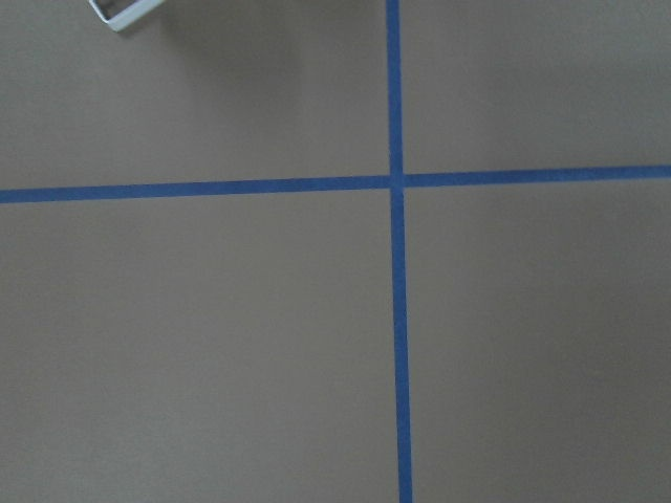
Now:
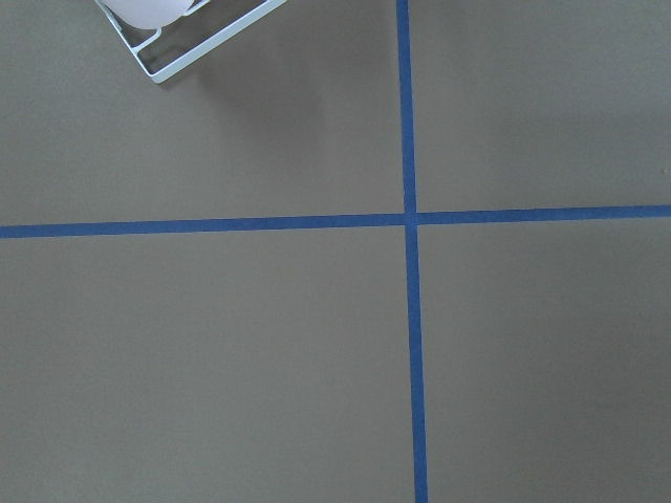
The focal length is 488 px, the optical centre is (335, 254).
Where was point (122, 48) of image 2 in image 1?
out of view
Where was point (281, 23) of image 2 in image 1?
out of view
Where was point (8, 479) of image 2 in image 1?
out of view
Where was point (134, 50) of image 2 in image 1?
out of view
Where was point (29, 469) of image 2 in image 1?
out of view
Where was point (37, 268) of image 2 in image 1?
out of view
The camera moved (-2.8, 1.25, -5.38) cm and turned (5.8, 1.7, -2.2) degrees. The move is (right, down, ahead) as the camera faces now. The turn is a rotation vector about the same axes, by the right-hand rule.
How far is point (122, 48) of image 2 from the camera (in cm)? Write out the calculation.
Match in image 1: out of view, so can't triangulate
Depth ≈ 39.8 cm
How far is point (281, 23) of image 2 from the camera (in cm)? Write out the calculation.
Match in image 1: out of view, so can't triangulate
Depth ≈ 39.6 cm
